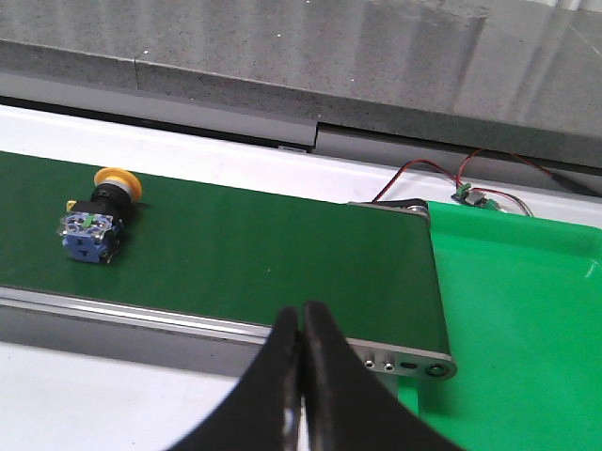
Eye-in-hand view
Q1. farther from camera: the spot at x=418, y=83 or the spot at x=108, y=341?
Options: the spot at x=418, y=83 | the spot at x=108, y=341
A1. the spot at x=418, y=83

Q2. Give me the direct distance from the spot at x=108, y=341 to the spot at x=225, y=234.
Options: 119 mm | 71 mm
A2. 119 mm

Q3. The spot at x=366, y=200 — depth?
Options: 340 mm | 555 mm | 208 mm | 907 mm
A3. 555 mm

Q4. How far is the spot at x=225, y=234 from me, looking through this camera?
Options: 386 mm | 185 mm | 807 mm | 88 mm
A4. 386 mm

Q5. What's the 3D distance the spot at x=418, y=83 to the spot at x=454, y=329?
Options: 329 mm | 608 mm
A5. 329 mm

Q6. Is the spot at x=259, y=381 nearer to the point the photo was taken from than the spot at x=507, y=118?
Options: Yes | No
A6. Yes

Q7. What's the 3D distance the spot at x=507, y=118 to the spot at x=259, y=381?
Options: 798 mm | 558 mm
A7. 558 mm

